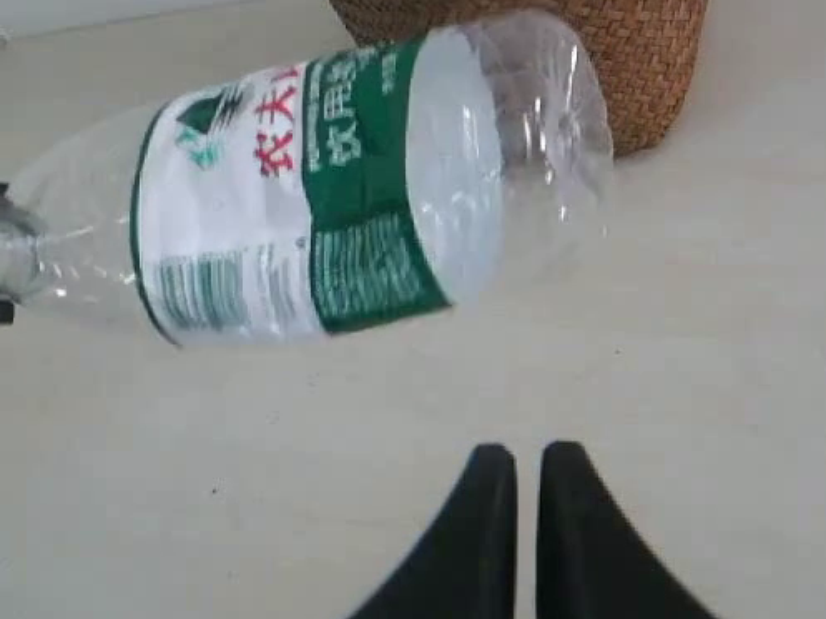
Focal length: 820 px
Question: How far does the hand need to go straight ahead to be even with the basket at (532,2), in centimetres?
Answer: 30.9

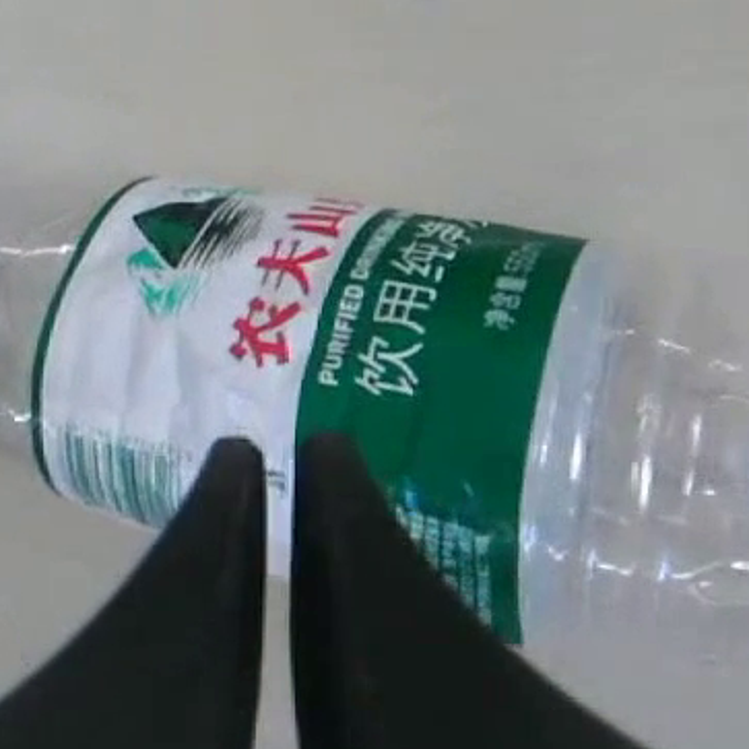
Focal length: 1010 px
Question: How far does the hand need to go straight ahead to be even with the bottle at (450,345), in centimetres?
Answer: 3.5

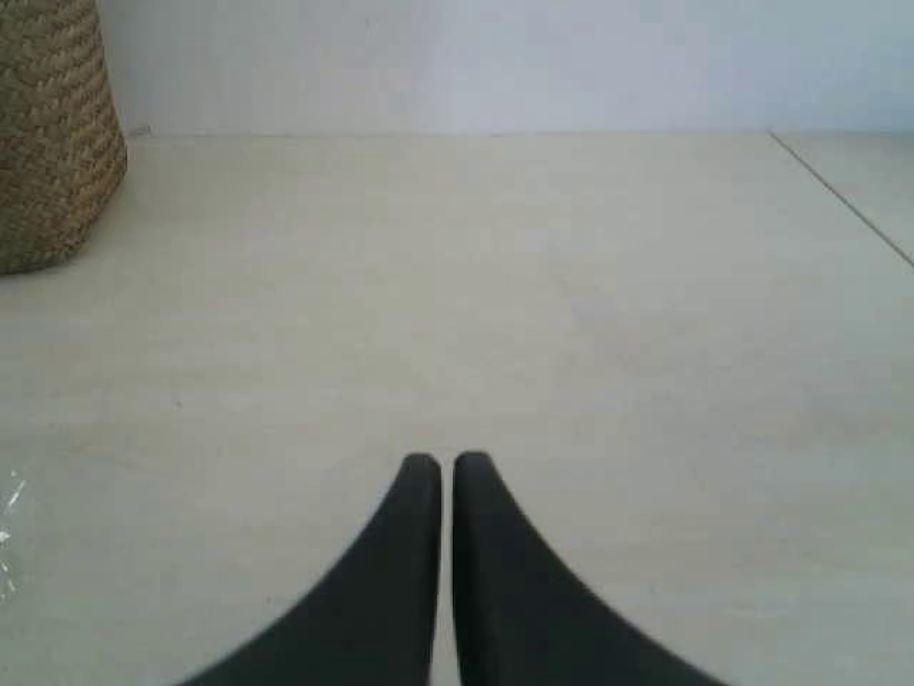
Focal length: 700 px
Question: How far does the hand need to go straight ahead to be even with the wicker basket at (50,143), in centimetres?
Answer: 34.8

